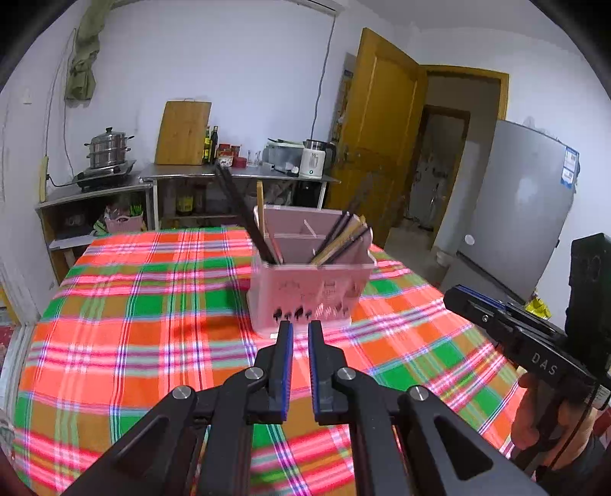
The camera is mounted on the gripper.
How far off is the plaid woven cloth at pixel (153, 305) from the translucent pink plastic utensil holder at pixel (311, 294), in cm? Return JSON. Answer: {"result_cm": 22.3}
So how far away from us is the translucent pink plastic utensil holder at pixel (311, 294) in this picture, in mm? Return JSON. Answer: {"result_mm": 279}
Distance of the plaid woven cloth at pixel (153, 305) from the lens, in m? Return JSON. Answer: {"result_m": 0.281}
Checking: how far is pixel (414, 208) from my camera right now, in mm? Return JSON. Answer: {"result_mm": 3500}
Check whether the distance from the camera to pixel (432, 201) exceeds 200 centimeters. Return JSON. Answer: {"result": true}
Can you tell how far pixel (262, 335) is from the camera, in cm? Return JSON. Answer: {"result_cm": 29.1}
